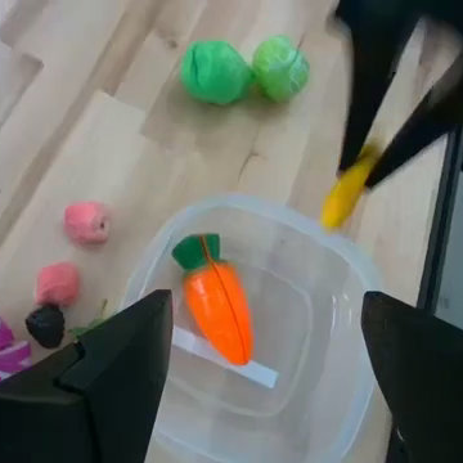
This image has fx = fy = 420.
Prompt: For a person standing where the camera is and facing the same way, which hand, right or left, is farther from the dark berry?
Response: right

Prompt: Photographed from the same distance, which would take up fewer pixels in the image, the dark berry or the veined green ball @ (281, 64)?
Response: the dark berry

Prompt: Suppose a coordinate system puts the dark berry at a higher x than the orange toy carrot. Toward which image side, left or right, does x increase?
Response: left

Prompt: If the camera can't move and both are equally far away, which of the veined green ball or the dark berry would need a more wide-angle setting to fill the picture?
Response: the veined green ball

Prompt: Reading the picture downward from its upper edge, which comes last, the orange toy carrot or the veined green ball?
Response: the orange toy carrot

